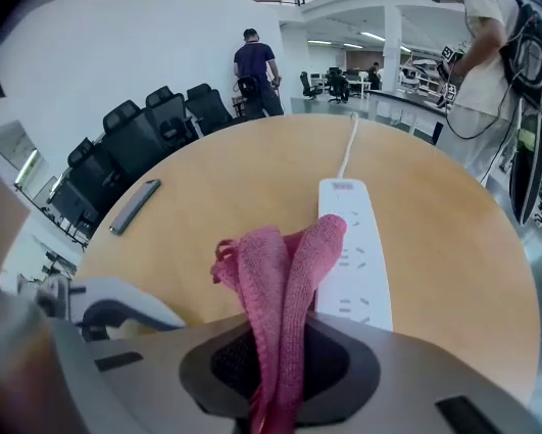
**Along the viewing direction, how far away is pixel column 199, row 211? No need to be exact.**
10 in

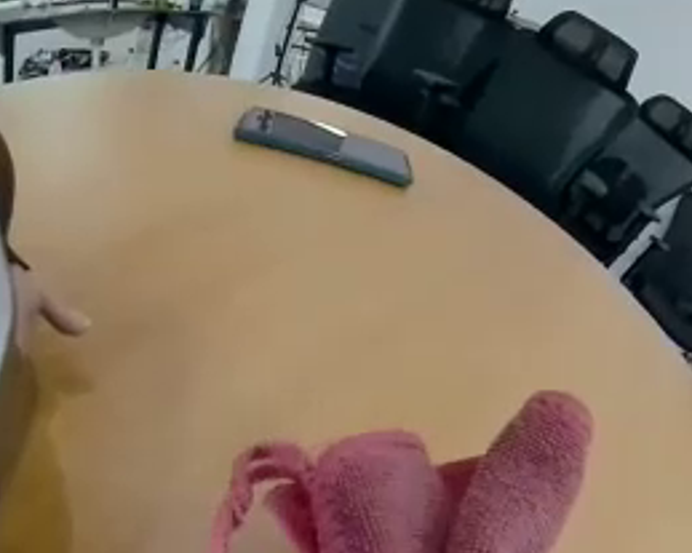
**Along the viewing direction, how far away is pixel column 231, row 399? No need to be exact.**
7 in

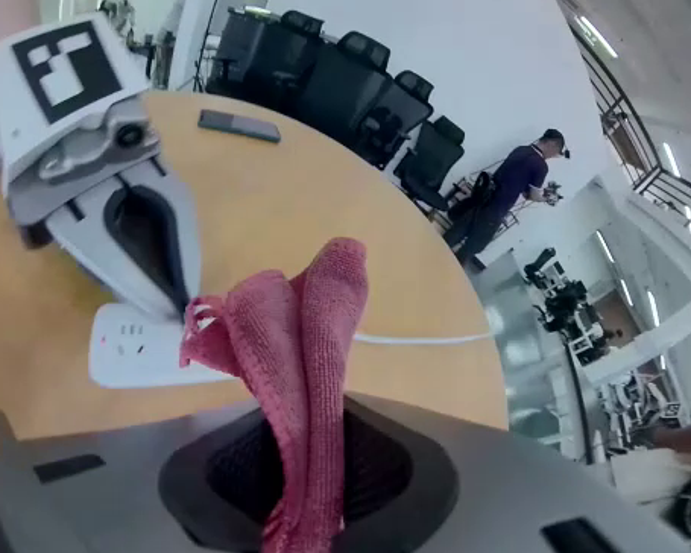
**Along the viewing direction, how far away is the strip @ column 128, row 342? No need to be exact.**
5 in

